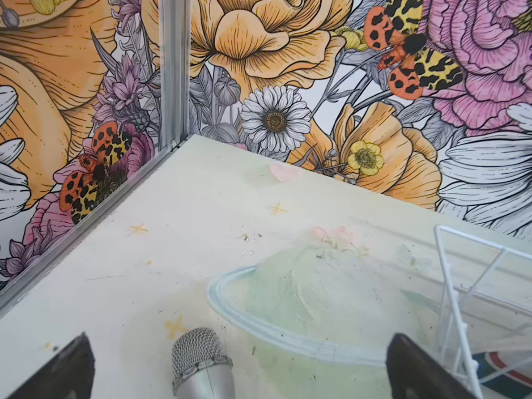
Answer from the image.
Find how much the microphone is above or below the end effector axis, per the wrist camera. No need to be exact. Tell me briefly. 5 inches down relative to the gripper axis.
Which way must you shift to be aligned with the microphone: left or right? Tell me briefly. Should be left.
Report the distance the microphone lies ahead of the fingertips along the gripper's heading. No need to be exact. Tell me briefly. 3 inches ahead.
